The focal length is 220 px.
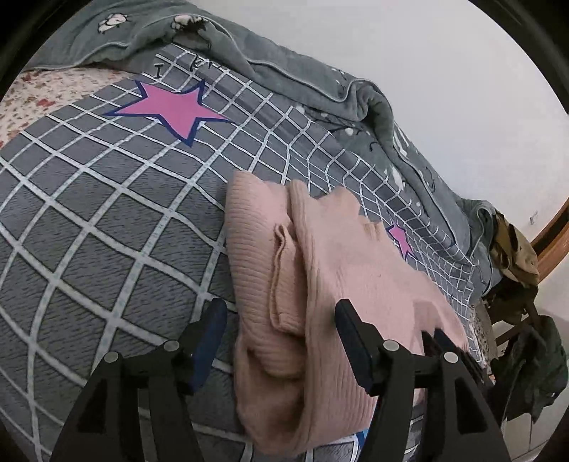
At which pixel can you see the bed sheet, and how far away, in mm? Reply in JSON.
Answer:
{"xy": [106, 220], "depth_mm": 103}

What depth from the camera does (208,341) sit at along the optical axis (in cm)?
8.4

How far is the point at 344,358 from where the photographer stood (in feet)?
0.34

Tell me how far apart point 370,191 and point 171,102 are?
40.6 cm

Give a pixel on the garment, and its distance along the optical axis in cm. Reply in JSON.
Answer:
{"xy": [320, 269], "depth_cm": 13.0}

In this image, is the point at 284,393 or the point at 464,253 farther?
the point at 464,253

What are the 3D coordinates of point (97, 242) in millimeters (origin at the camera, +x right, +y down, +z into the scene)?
(-106, -3, 93)

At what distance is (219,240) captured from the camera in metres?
0.15

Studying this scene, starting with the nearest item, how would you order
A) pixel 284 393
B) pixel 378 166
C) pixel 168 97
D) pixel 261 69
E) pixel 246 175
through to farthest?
1. pixel 284 393
2. pixel 246 175
3. pixel 168 97
4. pixel 261 69
5. pixel 378 166

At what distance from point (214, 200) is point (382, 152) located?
416mm

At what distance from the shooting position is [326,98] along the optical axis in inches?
14.26

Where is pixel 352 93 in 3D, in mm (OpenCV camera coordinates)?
(149, -325, 361)

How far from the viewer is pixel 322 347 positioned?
10.5 cm

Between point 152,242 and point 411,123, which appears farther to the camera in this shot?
point 411,123

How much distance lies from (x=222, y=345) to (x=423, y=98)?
962 mm

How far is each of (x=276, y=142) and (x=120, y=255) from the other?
30.0cm

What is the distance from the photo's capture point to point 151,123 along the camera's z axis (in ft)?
0.59

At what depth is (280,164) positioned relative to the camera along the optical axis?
284mm

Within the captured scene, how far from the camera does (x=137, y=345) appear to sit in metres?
0.08
